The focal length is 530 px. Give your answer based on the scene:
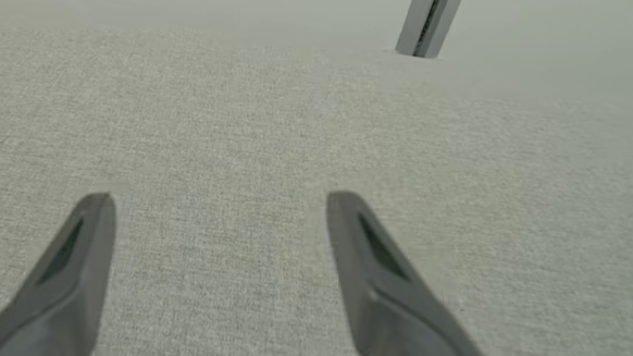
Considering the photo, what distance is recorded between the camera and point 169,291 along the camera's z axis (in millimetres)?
201

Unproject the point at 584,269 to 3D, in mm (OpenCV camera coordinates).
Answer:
(123, 43, 268)

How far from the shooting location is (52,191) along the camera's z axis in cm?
22.7

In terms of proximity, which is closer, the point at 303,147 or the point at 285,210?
the point at 285,210

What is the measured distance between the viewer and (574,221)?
0.979 feet

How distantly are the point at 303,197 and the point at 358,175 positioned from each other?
0.04 meters

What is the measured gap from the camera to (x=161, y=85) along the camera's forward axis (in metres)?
0.33

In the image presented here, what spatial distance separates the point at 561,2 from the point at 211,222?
0.74 m

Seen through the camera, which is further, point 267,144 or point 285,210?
point 267,144

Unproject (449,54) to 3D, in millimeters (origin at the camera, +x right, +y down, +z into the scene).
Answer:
(198, -187, 845)

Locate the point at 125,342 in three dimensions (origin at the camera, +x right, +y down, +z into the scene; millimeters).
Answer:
(-67, 58, 181)

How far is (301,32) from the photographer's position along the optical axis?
31.59 inches

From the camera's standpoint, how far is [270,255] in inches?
8.96

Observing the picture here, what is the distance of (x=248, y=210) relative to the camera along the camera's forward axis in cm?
24.6

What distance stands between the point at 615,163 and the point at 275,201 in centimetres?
23.1

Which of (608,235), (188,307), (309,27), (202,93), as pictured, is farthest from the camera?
(309,27)

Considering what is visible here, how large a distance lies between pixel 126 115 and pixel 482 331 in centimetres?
20.6

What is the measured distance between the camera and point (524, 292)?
24.7cm

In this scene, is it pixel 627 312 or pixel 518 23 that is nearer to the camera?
pixel 627 312

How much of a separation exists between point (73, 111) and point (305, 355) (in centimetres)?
18.6

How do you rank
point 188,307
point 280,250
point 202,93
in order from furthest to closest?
point 202,93 > point 280,250 > point 188,307

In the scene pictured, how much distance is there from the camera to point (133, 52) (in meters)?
0.36

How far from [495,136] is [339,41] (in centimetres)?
50.0
